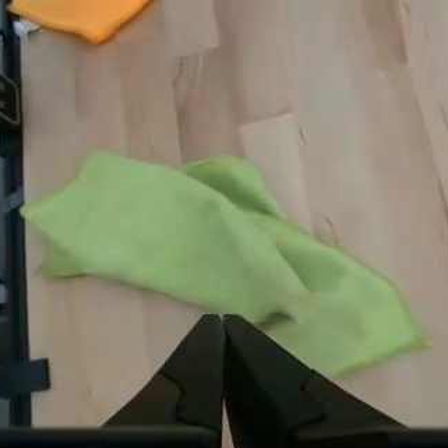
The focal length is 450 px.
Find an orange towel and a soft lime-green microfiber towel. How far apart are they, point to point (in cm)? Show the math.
Orange towel: pixel (92, 21), depth ≈ 41.4 cm
Soft lime-green microfiber towel: pixel (184, 232), depth ≈ 32.7 cm
Offset across the image ≈ 21.5 cm
Depth offset = 41.4 - 32.7 = 8.7 cm
Distance = sqrt(offset across the image^2 + depth offset^2) = sqrt(21.5^2 + 8.7^2) = 23.2 cm
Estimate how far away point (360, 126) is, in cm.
34.4
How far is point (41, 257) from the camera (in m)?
0.39
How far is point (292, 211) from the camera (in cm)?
34.3
